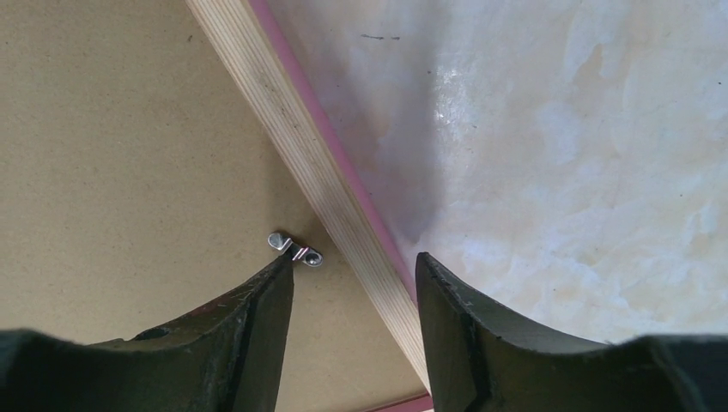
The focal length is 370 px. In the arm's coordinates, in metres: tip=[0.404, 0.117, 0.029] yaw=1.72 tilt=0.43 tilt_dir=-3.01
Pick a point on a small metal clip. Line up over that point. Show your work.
Small metal clip: pixel (282, 244)
Going straight down, the gripper lands at: (354, 259)
Offset right in the image ≈ -0.029 m
Offset up in the image ≈ 0.004 m
Image right, in the arm's axes = (cos(yaw), sin(yaw)) = (cos(1.72), sin(1.72)) = (-0.149, 0.989)
Image up, in the arm's axes = (-sin(yaw), cos(yaw)) = (-0.989, -0.149)
Move = offset right * image right + offset up * image up = -0.029 * (-0.149, 0.989) + 0.004 * (-0.989, -0.149) = (0.000, -0.029) m
New position = tip + move = (0.404, 0.117) + (0.000, -0.029) = (0.404, 0.088) m
Distance to move = sqrt(0.000^2 + (-0.029)^2) = 0.029 m
Lined up already (within 0.02 m)? 0.029 >= 0.02, so no
